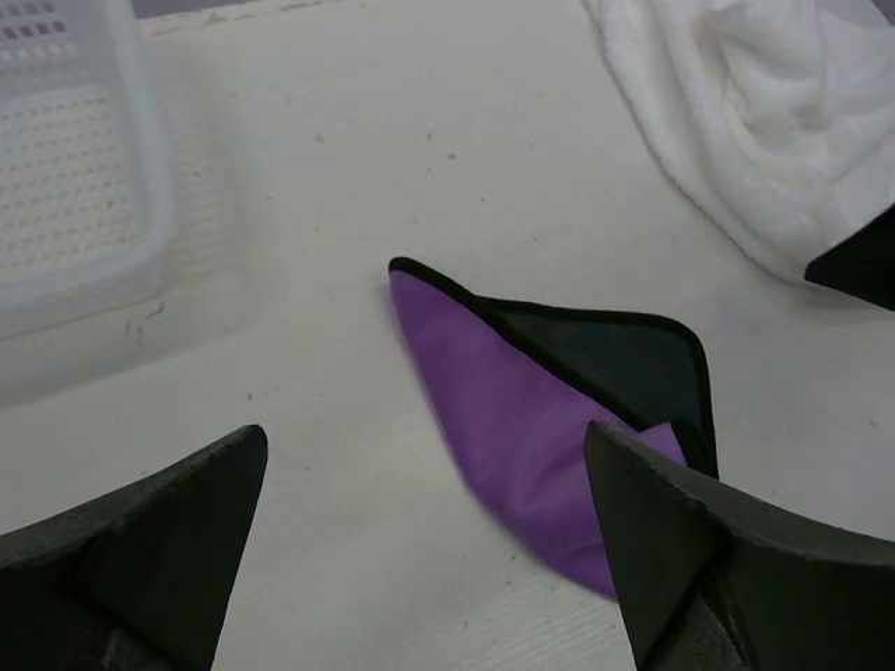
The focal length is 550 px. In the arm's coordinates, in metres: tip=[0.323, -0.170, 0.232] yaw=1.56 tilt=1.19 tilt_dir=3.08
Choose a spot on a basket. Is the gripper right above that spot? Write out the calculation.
Basket: at (88, 208)
Where the gripper would land: (399, 492)
Offset right in the picture ~ -0.231 m
Offset up in the picture ~ 0.197 m
Picture right, in the arm's axes = (cos(yaw), sin(yaw)) = (cos(1.56), sin(1.56)) = (0.011, 1.000)
Picture up, in the arm's axes = (-sin(yaw), cos(yaw)) = (-1.000, 0.011)
Move = offset right * picture right + offset up * picture up = -0.231 * (0.011, 1.000) + 0.197 * (-1.000, 0.011) = (-0.200, -0.229) m
Target = tip + move = (0.323, -0.170) + (-0.200, -0.229) = (0.123, -0.399) m
Distance to move = sqrt((-0.200)**2 + (-0.229)**2) = 0.304 m
Lined up (within 0.02 m)? 0.304 >= 0.02, so no
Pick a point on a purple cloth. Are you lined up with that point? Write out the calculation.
Purple cloth: at (513, 422)
Where the gripper would land: (399, 492)
Offset right in the picture ~ 0.076 m
Offset up in the picture ~ 0.046 m
Picture right, in the arm's axes = (cos(yaw), sin(yaw)) = (cos(1.56), sin(1.56)) = (0.011, 1.000)
Picture up, in the arm's axes = (-sin(yaw), cos(yaw)) = (-1.000, 0.011)
Move = offset right * picture right + offset up * picture up = 0.076 * (0.011, 1.000) + 0.046 * (-1.000, 0.011) = (-0.045, 0.077) m
Target = tip + move = (0.323, -0.170) + (-0.045, 0.077) = (0.278, -0.093) m
Distance to move = sqrt((-0.045)**2 + 0.077**2) = 0.089 m
Lined up (within 0.02 m)? 0.089 >= 0.02, so no
